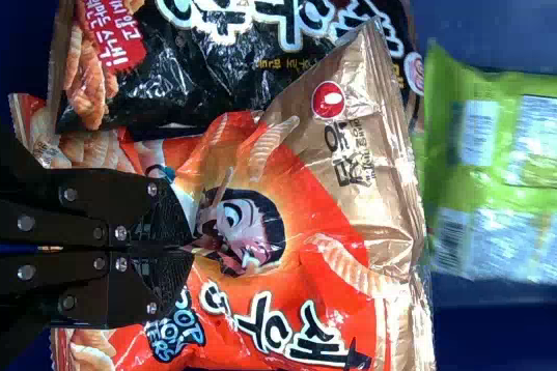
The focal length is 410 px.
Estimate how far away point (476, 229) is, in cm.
28.0
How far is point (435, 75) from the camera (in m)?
0.271
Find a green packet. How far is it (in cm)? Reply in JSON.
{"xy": [537, 165], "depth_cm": 26.4}
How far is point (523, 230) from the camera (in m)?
0.279
